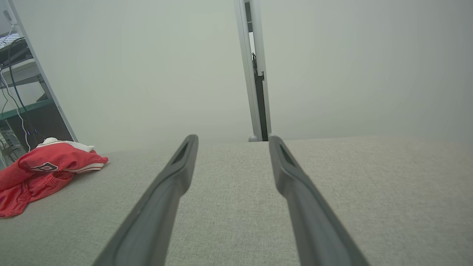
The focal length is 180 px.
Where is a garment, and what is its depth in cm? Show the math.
Location: (44, 166)
Endpoints: (32, 149), (56, 192)
Span in pixels = √((56 - 32)² + (192 - 149)²) = 49 px
Actual span ≈ 10.8 cm
Distance = focal length · actual span / span in pixels = 180 · 10.8 / 49 = 39.7 cm
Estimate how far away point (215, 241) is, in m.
0.223
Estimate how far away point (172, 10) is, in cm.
64.1
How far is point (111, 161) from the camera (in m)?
0.510
